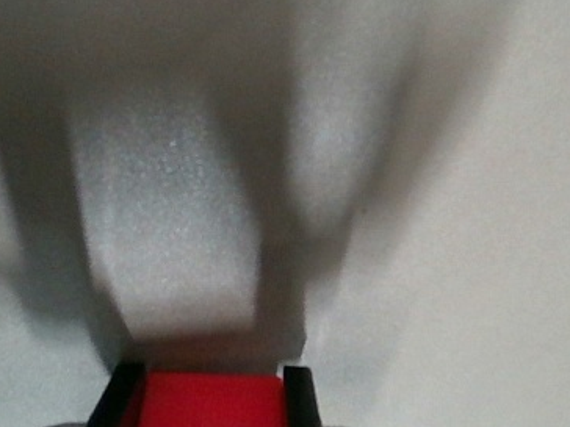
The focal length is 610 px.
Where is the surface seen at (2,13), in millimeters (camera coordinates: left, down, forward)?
(45, -32, 94)

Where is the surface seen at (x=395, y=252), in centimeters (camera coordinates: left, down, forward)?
(-2.5, 0.9, 14.2)

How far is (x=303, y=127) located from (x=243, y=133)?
0.037ft

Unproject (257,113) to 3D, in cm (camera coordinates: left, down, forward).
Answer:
(0.5, -1.9, 11.2)

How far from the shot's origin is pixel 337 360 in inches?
6.58

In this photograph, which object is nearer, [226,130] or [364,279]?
[226,130]

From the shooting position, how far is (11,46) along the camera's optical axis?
0.097 meters

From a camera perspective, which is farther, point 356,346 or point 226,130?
point 356,346

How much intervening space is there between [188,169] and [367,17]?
44 millimetres

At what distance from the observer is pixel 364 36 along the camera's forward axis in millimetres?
105

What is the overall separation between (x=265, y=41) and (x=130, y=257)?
2.23 inches

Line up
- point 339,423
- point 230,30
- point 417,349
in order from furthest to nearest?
point 339,423 → point 417,349 → point 230,30

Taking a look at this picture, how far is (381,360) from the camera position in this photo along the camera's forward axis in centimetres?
17.0

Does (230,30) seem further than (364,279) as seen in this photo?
No

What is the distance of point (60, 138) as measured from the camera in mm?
110

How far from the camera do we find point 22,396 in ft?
0.525

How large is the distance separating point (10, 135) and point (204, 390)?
0.259 ft

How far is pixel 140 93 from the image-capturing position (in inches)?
4.17

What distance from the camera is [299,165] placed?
12.1 cm

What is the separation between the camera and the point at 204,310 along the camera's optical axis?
0.146 meters

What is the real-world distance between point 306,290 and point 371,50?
0.062 m

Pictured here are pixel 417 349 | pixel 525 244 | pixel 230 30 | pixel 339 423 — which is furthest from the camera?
pixel 339 423

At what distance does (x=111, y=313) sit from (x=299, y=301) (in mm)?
45
